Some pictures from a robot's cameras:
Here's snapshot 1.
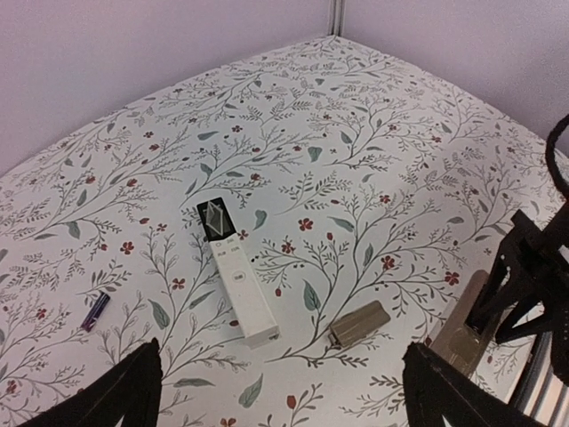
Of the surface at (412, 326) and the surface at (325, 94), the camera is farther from the surface at (325, 94).
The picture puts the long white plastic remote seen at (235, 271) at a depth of 258 mm.
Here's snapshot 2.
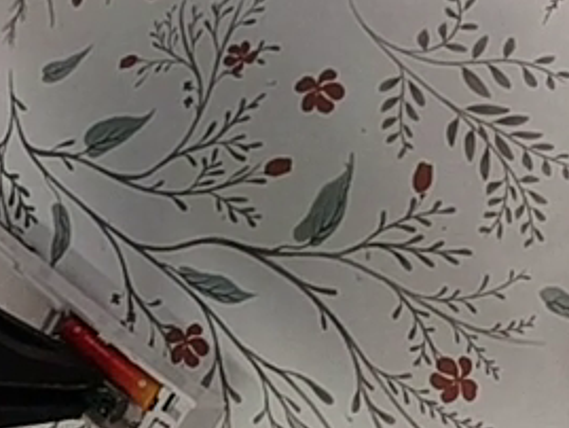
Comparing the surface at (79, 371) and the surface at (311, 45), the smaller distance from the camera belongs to the surface at (79, 371).
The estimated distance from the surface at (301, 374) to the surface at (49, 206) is 123 mm.
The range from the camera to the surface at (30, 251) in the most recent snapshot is 272 mm.
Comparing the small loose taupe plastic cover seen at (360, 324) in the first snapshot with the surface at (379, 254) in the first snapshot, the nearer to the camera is the small loose taupe plastic cover seen at (360, 324) in the first snapshot.
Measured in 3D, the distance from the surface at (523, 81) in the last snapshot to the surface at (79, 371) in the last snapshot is 162 mm.
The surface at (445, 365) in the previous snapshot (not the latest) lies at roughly 73 mm from the camera.
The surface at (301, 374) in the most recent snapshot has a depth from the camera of 221 mm.
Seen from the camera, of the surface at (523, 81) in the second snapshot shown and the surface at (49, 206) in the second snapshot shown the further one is the surface at (49, 206) in the second snapshot shown.
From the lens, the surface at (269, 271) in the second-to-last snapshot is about 287 mm away.
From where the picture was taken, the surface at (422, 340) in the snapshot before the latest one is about 237 mm away.
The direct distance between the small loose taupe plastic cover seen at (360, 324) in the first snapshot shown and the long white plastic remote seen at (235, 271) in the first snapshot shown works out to 117 mm.
